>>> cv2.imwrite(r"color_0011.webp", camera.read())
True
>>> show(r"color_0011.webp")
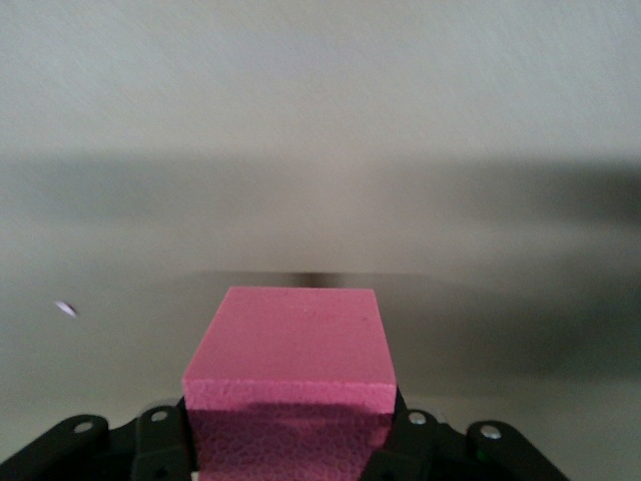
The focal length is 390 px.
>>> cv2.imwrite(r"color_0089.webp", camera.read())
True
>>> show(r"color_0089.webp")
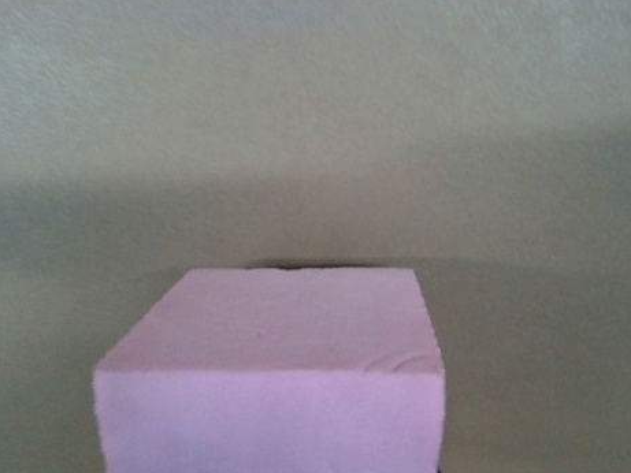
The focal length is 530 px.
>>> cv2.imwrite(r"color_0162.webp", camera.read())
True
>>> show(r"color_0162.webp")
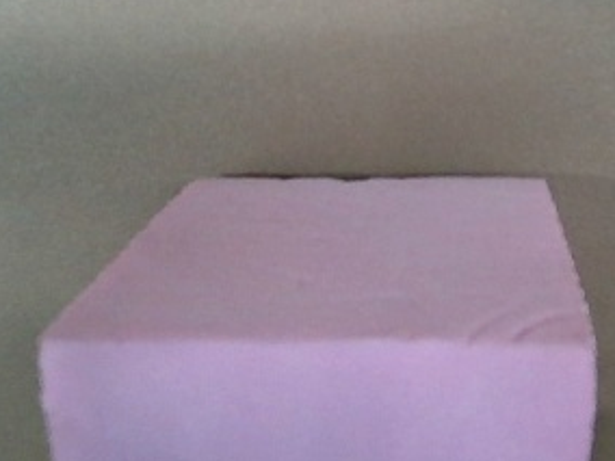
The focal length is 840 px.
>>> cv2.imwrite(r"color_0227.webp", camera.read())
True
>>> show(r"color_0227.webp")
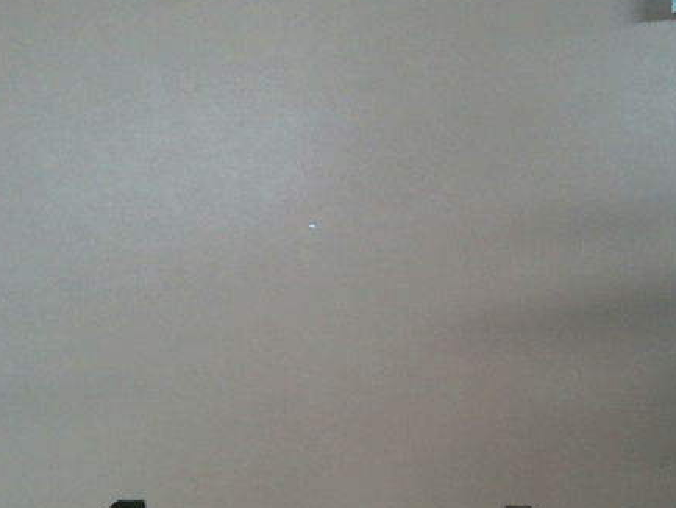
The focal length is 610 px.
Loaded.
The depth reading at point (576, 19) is 53cm.
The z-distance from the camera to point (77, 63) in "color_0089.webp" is 15cm.
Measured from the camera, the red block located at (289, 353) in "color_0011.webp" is 12cm away.
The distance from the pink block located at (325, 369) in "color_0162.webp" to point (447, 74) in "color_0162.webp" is 6cm.
